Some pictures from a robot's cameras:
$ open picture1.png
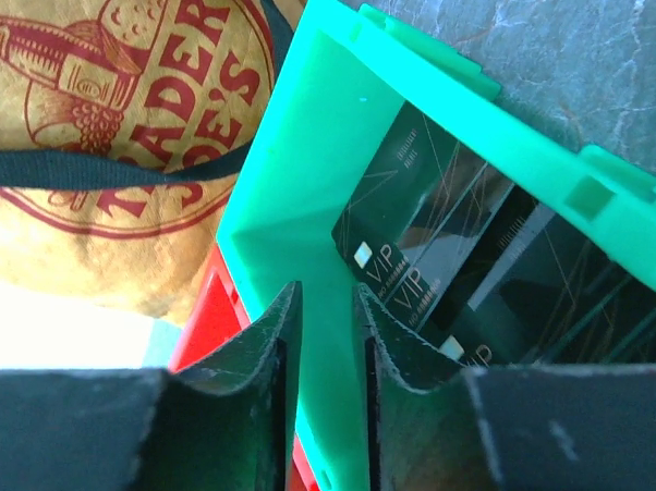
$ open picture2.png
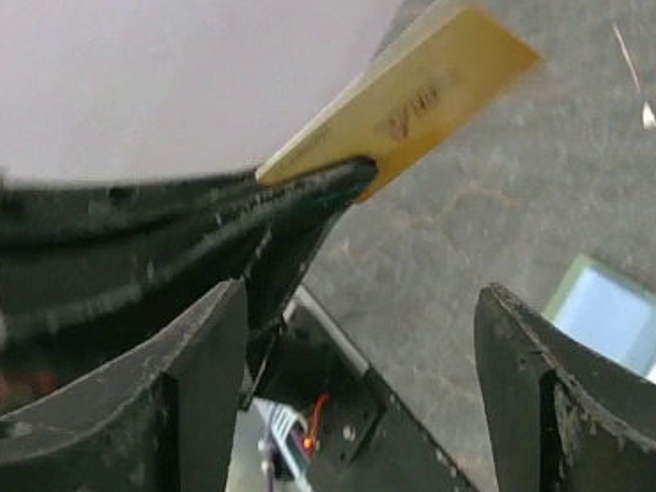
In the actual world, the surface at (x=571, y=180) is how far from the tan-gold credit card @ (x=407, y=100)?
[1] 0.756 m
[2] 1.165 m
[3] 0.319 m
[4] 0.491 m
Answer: 3
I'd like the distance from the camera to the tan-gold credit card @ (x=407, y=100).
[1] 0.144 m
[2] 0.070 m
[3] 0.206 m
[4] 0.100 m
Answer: 3
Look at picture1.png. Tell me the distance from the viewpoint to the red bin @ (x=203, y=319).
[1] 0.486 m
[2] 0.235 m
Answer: 2
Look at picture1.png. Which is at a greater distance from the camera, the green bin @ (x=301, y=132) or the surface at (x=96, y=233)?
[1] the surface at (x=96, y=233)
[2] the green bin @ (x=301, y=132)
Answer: 1
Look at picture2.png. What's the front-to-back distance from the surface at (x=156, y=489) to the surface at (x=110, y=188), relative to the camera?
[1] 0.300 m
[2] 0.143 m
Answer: 2
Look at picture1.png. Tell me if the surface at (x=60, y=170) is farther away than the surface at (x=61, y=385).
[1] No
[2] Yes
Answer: 2
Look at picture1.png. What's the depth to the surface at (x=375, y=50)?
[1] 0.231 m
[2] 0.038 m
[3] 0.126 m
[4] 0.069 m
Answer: 3
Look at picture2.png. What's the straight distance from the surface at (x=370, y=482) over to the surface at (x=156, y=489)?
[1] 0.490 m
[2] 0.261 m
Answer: 1
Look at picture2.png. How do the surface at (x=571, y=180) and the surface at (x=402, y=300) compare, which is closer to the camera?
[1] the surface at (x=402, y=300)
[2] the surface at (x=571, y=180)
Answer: 2
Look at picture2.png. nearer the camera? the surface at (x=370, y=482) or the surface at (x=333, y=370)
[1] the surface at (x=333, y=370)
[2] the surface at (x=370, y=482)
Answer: 2
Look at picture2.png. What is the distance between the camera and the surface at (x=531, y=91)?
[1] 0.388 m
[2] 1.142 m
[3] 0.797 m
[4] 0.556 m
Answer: 4
